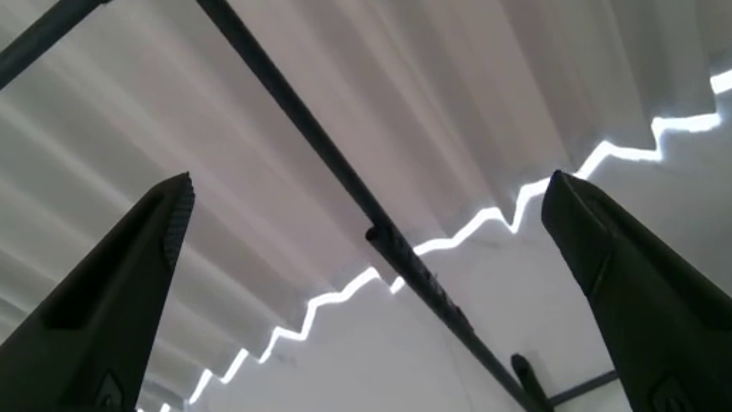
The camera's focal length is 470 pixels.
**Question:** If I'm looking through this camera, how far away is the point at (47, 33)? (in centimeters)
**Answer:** 45 cm.

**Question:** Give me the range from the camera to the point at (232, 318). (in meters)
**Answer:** 1.51 m.

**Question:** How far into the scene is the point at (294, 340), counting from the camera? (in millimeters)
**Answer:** 1570 mm.

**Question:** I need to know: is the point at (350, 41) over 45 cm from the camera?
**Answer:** Yes.

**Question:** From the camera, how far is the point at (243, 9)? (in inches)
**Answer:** 39 in.

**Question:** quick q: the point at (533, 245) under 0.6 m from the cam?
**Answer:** No.

